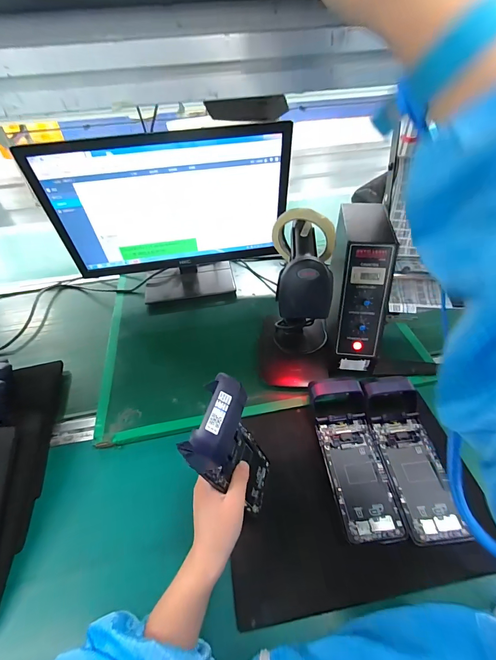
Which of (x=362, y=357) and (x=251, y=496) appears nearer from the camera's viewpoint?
(x=251, y=496)

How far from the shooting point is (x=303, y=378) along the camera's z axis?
558mm

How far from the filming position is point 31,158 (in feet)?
1.641

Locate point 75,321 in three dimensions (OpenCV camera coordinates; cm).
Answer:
(-41.6, -1.9, 76.6)

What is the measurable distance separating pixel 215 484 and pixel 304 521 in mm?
193

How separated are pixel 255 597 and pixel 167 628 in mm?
105

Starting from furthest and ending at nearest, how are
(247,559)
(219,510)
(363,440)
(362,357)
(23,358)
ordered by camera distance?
(23,358), (362,357), (363,440), (247,559), (219,510)

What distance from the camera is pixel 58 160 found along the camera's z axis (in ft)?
1.652

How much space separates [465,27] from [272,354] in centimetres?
48.0

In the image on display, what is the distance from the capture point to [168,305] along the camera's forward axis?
2.420 feet

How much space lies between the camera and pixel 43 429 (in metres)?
0.482

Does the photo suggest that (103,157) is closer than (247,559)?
No

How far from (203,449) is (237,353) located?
1.050ft

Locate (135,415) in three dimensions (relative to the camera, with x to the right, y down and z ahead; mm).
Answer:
(-187, 142, 525)

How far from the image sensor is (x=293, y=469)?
0.473 metres

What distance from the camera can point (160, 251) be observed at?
2.231ft

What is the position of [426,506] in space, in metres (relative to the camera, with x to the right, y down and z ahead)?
(0.235, 0.232, 0.416)

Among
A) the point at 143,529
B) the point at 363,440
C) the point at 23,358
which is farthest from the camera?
the point at 143,529

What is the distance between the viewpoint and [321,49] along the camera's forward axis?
0.253 meters

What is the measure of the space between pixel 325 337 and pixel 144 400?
1.147ft

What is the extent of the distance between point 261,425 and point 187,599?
0.238 metres

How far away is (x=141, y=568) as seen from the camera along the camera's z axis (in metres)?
1.091

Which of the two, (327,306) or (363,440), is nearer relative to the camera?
(327,306)
